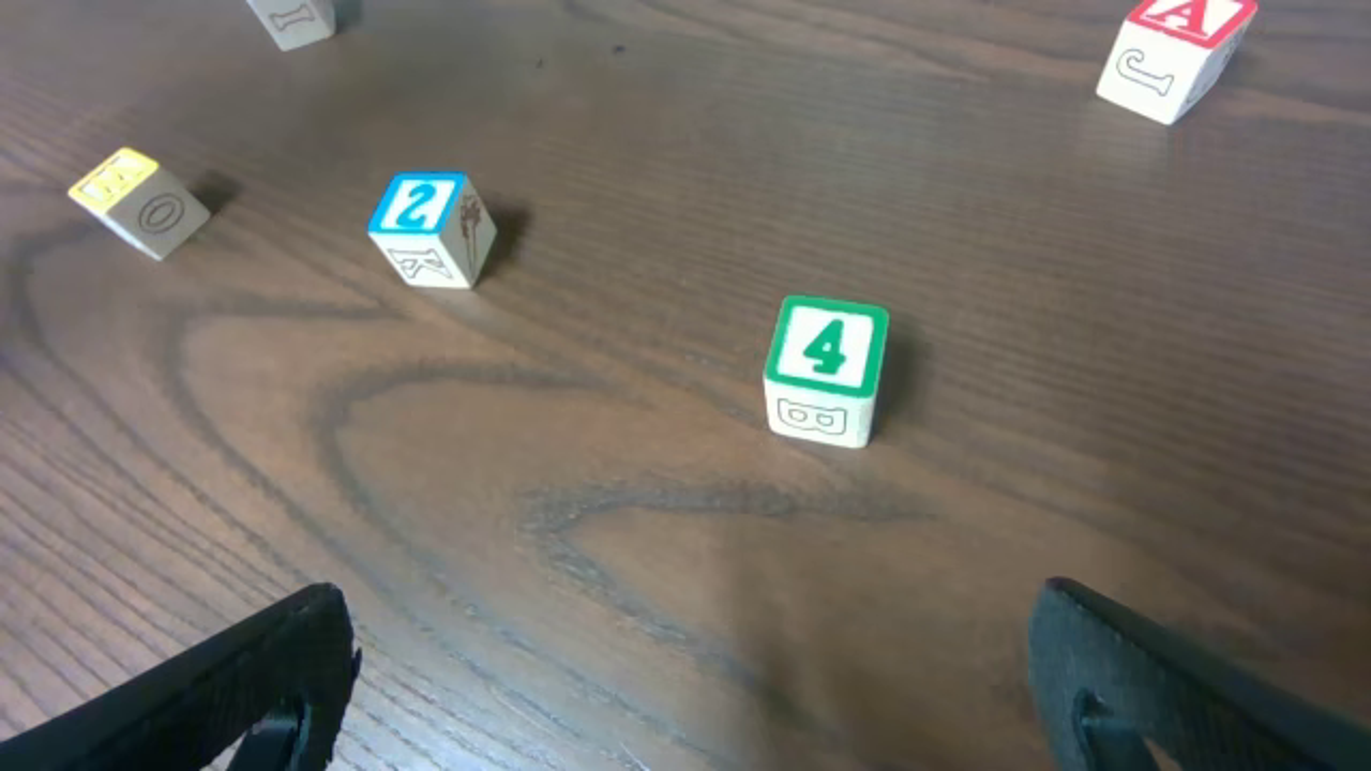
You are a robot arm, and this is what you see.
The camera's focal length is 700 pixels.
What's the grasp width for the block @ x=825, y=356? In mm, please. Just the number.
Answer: 29
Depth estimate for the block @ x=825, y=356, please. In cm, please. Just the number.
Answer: 18.7
